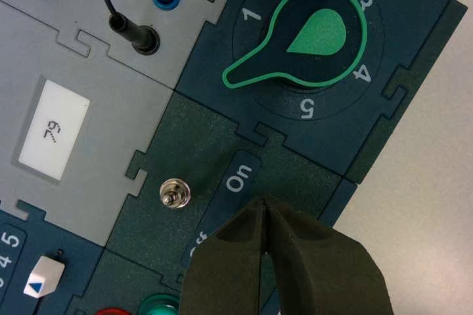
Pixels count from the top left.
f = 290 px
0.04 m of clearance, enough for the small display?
yes
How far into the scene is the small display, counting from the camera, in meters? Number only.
0.152
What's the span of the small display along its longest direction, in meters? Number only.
0.049
